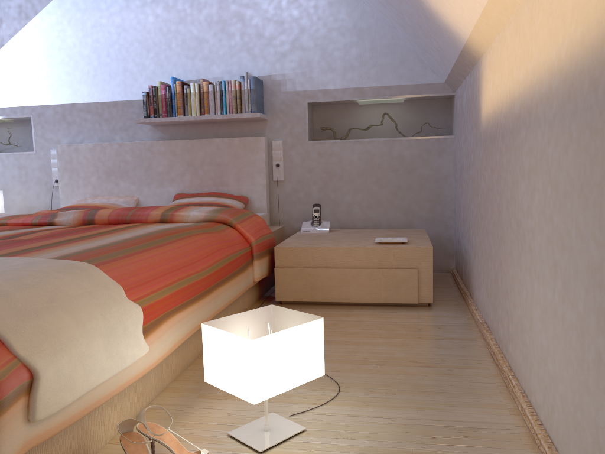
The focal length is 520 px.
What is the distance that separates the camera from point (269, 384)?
135cm

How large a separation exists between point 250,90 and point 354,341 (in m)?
2.02

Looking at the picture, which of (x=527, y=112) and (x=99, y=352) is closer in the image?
(x=99, y=352)

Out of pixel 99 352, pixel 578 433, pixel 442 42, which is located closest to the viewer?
pixel 578 433

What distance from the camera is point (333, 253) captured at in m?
2.86

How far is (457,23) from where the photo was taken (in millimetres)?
2289

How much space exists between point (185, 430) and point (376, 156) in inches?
101

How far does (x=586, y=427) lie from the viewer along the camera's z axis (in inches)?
42.5

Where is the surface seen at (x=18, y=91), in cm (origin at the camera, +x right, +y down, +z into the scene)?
(-224, -106, 412)

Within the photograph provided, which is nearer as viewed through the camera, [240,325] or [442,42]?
[240,325]

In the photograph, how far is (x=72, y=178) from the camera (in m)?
4.01

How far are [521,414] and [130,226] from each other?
1864 millimetres

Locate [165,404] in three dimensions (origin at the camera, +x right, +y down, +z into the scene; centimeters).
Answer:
(-45, 58, 171)

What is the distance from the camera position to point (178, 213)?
283 cm

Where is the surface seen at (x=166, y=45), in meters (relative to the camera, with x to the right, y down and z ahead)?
(-1.00, -1.34, 3.86)

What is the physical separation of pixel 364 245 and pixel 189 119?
1.61 metres

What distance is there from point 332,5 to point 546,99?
261 centimetres

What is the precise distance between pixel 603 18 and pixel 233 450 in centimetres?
132

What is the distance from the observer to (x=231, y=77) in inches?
150

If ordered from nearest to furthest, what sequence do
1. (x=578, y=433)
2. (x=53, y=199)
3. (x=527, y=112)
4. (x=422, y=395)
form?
(x=578, y=433)
(x=527, y=112)
(x=422, y=395)
(x=53, y=199)

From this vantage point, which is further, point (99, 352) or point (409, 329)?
point (409, 329)

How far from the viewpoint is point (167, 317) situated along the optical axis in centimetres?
171

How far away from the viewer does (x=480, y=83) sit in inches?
96.4
